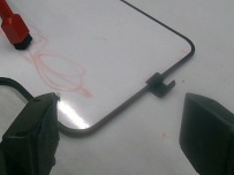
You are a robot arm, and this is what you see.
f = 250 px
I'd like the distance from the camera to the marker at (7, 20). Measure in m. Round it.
0.20 m, roughly.
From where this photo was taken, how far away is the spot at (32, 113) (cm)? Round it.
Roughly 8 cm.
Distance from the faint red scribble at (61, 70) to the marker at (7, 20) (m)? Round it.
Around 0.06 m, point to point.
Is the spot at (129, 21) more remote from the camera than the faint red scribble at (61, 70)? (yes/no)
Yes
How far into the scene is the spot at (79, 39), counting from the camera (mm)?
I'd say 230 mm.
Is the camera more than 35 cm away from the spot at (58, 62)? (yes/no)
No
